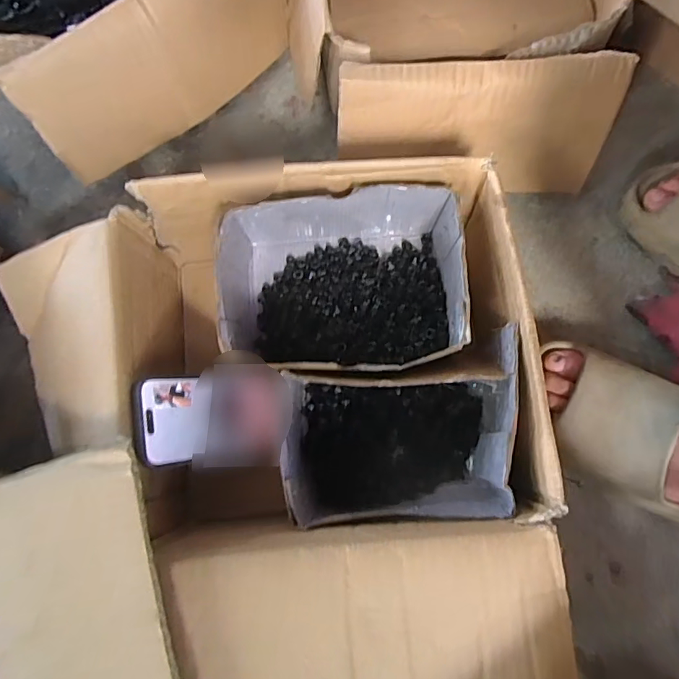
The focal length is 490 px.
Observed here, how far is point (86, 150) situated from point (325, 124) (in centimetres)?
26.1

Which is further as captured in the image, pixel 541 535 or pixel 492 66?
pixel 492 66

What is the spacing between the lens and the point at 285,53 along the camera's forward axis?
58.1cm

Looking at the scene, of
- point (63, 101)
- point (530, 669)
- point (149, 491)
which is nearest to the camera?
point (530, 669)

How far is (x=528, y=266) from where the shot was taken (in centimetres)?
52.6

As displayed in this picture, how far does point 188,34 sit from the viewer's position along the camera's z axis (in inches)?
18.87

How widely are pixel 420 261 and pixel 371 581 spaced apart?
0.302 metres

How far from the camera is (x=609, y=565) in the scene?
0.467 meters

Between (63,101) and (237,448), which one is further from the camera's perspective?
(63,101)

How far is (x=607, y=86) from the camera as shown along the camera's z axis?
1.405 ft

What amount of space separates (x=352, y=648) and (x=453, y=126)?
1.443 ft

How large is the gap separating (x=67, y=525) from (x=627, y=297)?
551 mm

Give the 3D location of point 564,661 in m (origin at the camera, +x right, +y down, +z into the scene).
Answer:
(0.152, 0.218, 0.332)

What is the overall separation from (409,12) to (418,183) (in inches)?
8.42

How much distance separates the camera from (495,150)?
475 mm

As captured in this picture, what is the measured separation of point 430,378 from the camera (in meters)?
0.395

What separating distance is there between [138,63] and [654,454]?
1.943 ft

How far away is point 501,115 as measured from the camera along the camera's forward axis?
17.67 inches

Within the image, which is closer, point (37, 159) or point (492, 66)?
point (492, 66)

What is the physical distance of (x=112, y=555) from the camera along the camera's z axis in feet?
1.055

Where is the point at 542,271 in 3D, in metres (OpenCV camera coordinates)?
(0.218, -0.073, 0.526)

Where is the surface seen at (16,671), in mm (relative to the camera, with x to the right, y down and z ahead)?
(-212, 218, 322)

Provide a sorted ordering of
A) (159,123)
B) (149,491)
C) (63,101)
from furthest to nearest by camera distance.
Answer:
(159,123), (63,101), (149,491)
